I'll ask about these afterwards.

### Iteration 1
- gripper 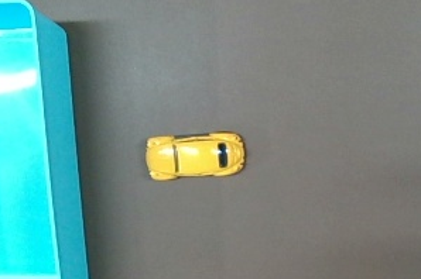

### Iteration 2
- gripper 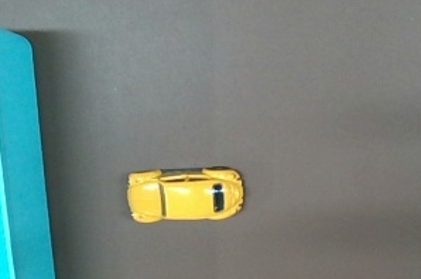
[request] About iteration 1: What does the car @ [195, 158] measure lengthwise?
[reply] 0.106 m
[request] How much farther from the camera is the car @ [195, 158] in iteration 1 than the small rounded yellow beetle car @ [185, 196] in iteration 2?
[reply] 0.092 m
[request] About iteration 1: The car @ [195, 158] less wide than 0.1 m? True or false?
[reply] true
